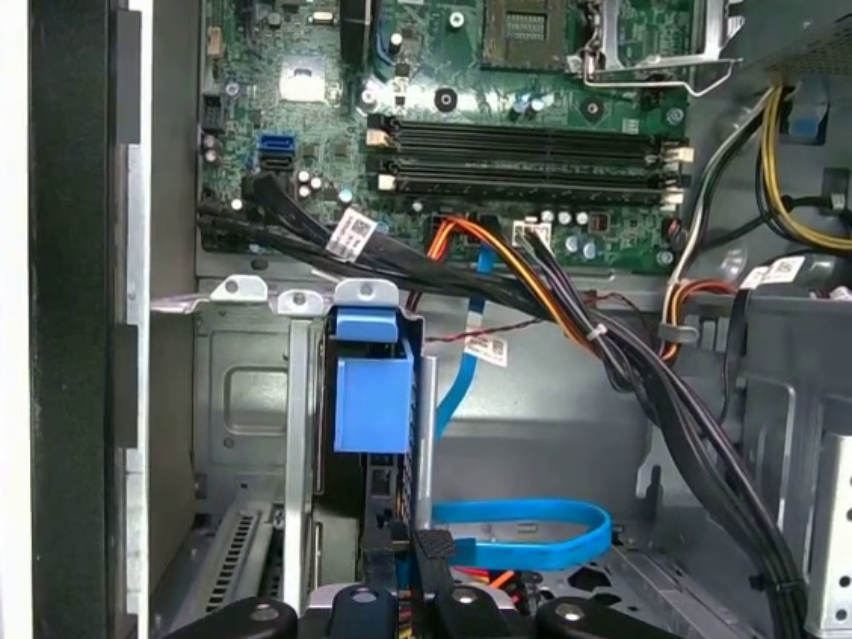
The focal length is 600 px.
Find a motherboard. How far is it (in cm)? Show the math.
Position in the image: (410, 91)
Opposite edges: (202, 100), (686, 115)
Size in pixels = sqrt((686 - 202)^2 + (115 - 100)^2) = 484 px
True size ≈ 24.4 cm
Depth = focal length * true size / size in pixels = 600 * 24.4 / 484 = 30.2 cm
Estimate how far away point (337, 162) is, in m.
0.298
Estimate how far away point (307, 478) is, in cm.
17.2
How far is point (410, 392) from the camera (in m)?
0.168
